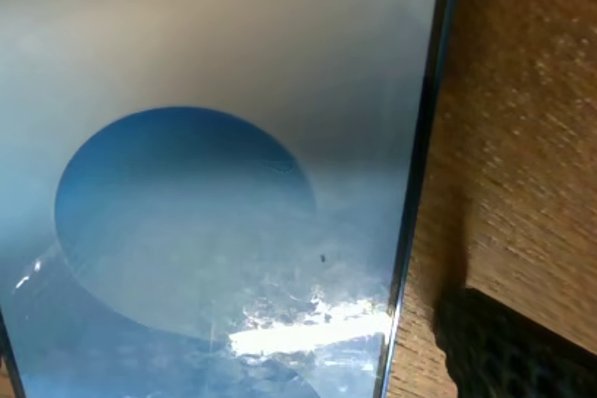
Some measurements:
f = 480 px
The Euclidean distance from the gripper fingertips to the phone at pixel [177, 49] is 5.5 cm.
